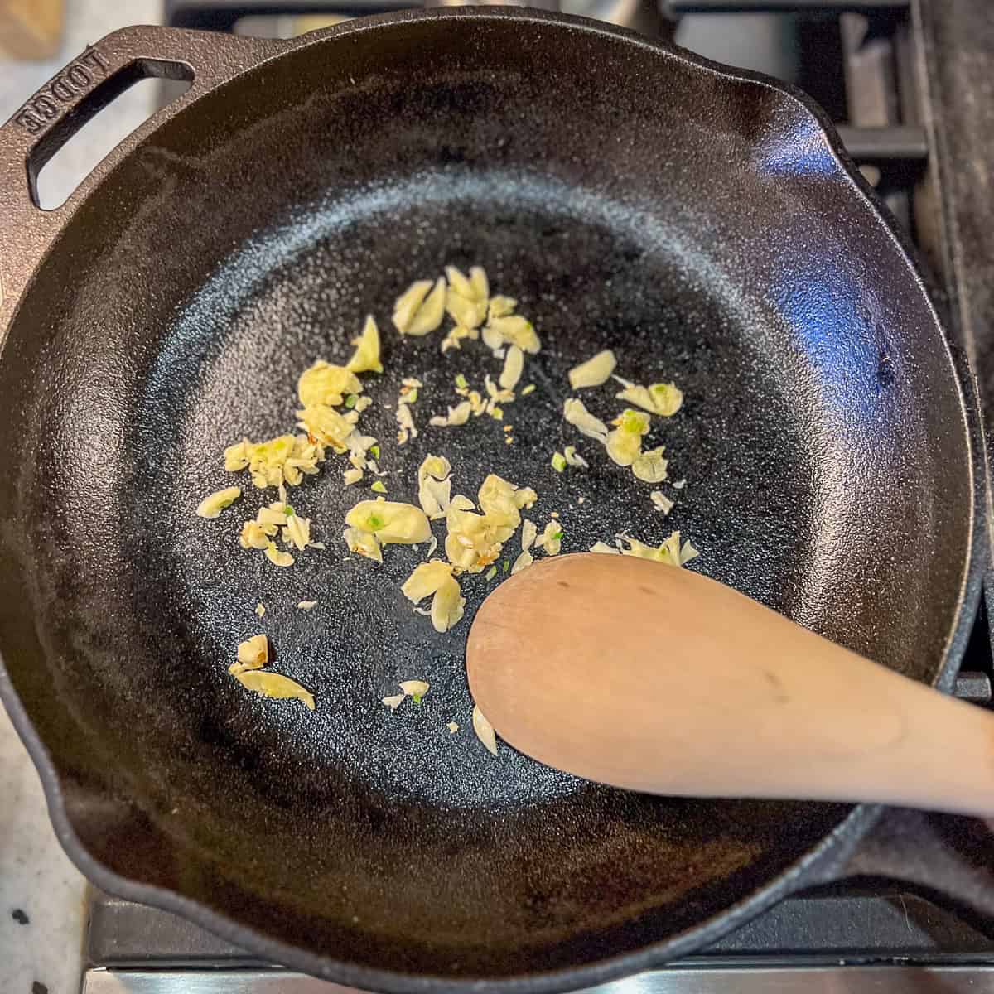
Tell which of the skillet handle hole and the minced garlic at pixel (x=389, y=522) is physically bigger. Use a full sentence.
Between the skillet handle hole and the minced garlic at pixel (x=389, y=522), the bigger item is the skillet handle hole.
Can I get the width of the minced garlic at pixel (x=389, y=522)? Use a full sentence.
Width-wise, the minced garlic at pixel (x=389, y=522) comes in at 1.2 centimetres.
